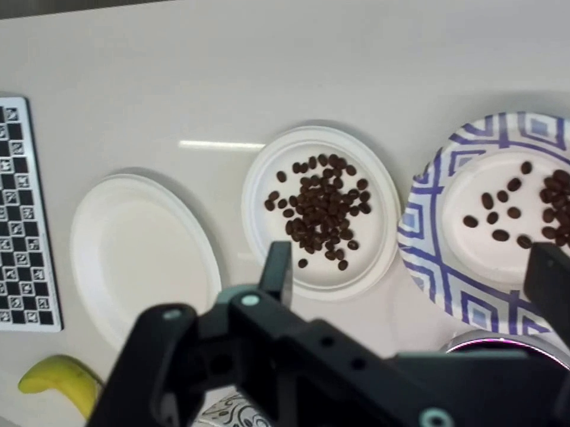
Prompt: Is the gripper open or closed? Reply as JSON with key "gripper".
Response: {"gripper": "open"}

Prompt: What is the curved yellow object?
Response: A banana

Prompt: Assess if the small white plate located at (379,237) is at a larger distance from the camera than point (485,91).
Response: yes

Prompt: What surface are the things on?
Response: A smooth, whitish tabletop

